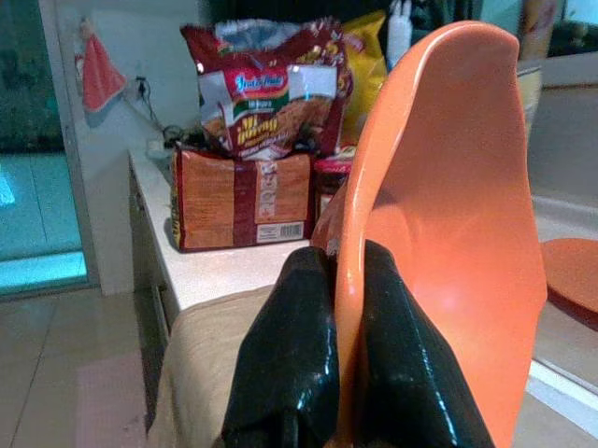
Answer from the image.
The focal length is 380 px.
Query: Please determine how far apart point (316, 328) and point (542, 283) are.
[A] 19.8 centimetres [B] 9.2 centimetres
Result: A
Query: Point (542, 283) closer than 30 centimetres to the lens?
[A] No [B] Yes
Result: B
Query: Which lies at a shorter distance from the camera: point (183, 379) or point (316, 328)?
[A] point (183, 379) [B] point (316, 328)
Result: B
Query: Please tell me the depth of point (390, 97) as seen from the camera.
[A] 3.4 centimetres [B] 5.3 centimetres [C] 8.4 centimetres [D] 13.2 centimetres
Result: C
Query: What's the z-distance of point (540, 390) from the camera?
[A] 23.5 centimetres [B] 44.0 centimetres
Result: A
Query: distance camera point (234, 332)
[A] 17.8 centimetres [B] 48.3 centimetres [C] 79.6 centimetres [D] 29.3 centimetres
Result: D
